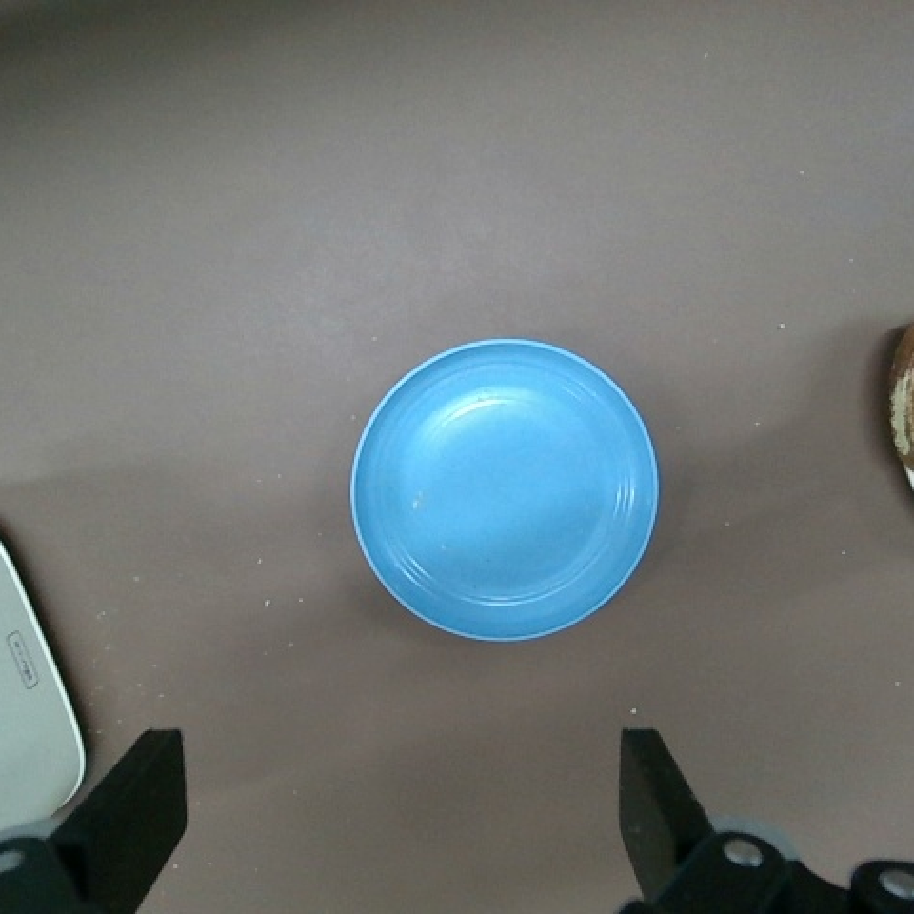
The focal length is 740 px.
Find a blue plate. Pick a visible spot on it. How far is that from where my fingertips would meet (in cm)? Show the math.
Where the fingertips would meet: at (405, 744), depth ≈ 16.4 cm
Blue plate: at (507, 465), depth ≈ 48.9 cm
Ahead = object depth - fingertip depth = 48.9 - 16.4 = 32.5 cm
Right of the fingertips ≈ 4.7 cm
Down from the fingertips ≈ -6.2 cm
Distance = sqrt(ahead^2 + right^2 + down^2) = sqrt(32.5^2 + 4.7^2 + (-6.2)^2) = 33.4 cm
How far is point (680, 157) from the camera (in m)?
0.471
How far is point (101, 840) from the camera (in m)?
0.115
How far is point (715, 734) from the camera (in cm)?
52.9
